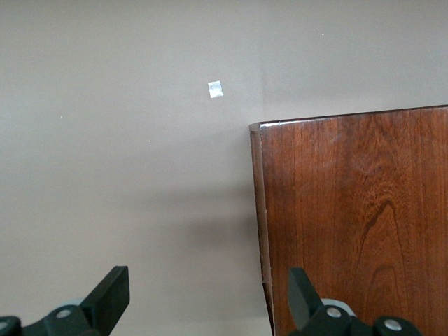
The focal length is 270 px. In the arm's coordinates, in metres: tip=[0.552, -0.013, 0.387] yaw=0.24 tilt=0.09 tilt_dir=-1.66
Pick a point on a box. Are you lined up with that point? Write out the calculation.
Box: pixel (357, 224)
Spot straight below the gripper: (226, 169)
Gap right in the picture ≈ 0.175 m
Gap up in the picture ≈ -0.042 m
Picture right, in the arm's axes = (cos(yaw), sin(yaw)) = (cos(0.24), sin(0.24)) = (0.971, 0.238)
Picture up, in the arm's axes = (-sin(yaw), cos(yaw)) = (-0.238, 0.971)
Move = gap right × picture right + gap up × picture up = 0.175 × (0.971, 0.238) + (-0.042) × (-0.238, 0.971) = (0.180, 0.001) m
Target = tip + move = (0.552, -0.013) + (0.180, 0.001) = (0.732, -0.012) m
Distance to move = √(0.180² + 0.001²) = 0.180 m
Lined up (within 0.02 m)? 0.180 ≥ 0.02, so no
